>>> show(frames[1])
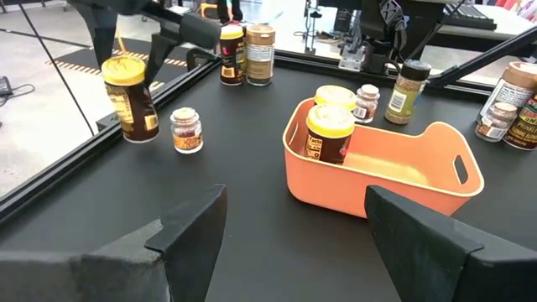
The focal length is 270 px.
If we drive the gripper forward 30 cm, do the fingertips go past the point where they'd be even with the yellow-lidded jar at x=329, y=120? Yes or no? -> Yes.
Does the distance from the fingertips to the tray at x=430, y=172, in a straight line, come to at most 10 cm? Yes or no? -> No.
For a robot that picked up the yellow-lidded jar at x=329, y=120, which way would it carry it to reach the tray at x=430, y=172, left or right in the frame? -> Right.
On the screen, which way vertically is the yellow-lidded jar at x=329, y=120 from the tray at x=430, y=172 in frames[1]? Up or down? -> Up.
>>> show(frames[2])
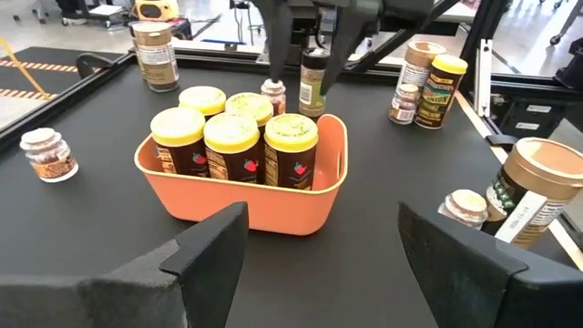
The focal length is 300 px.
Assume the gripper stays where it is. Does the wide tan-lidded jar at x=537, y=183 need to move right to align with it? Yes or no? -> No.
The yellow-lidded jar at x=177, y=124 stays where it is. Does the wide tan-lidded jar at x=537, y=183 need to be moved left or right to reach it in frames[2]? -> Left.
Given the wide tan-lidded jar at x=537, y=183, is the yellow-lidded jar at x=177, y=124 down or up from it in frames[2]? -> Up.
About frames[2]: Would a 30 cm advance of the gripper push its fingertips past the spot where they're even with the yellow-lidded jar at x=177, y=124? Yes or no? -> Yes.
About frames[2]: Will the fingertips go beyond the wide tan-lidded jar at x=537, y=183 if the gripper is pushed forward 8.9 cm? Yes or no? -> No.
